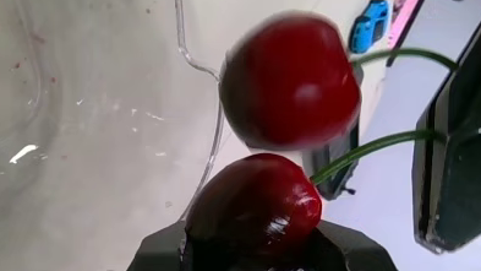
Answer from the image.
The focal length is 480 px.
Question: Determine the physical width of the cherry @ 290,90. Measure in centimeters. Number only.
Answer: 2.6

Question: Looking at this photo, what's the depth of the cherry @ 290,90? Measure in centimeters. Number only.
Answer: 9.0

Question: If you stretched a string from the green stem @ 417,134 straight to the cherry @ 290,90, how long would it be? Measure in centimeters. Number only.
Answer: 2.9

